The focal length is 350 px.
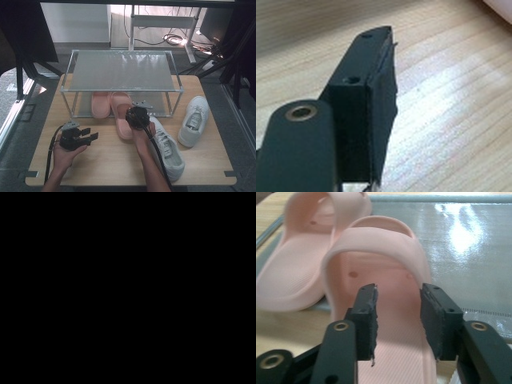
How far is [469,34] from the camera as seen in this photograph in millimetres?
213

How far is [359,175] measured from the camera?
0.087 meters

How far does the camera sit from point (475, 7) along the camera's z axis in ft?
0.743

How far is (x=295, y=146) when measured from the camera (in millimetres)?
70

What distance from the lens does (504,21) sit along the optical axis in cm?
22.4

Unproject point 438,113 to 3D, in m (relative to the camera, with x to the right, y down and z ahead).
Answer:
(0.029, 0.009, 0.183)

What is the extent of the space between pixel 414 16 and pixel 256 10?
8.8cm

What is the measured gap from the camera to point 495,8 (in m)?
0.212

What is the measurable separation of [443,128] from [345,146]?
0.103 m

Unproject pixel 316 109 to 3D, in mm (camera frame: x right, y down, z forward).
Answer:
(-14, 3, 80)

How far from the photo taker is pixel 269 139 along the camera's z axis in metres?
0.072

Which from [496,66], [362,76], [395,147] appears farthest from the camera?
[496,66]

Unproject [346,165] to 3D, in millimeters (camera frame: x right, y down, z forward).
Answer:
(-8, 16, 87)

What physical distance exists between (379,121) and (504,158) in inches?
4.40

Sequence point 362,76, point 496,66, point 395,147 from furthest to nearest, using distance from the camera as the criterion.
point 496,66 > point 395,147 > point 362,76

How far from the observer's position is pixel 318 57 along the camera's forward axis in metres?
0.189

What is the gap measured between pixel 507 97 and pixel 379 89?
0.131 meters

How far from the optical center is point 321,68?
0.611ft

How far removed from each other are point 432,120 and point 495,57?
2.45 inches

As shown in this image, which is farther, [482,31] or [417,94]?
[482,31]

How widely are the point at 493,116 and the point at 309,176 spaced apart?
144 millimetres

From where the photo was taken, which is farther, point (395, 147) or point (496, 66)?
point (496, 66)

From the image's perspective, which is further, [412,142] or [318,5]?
[318,5]
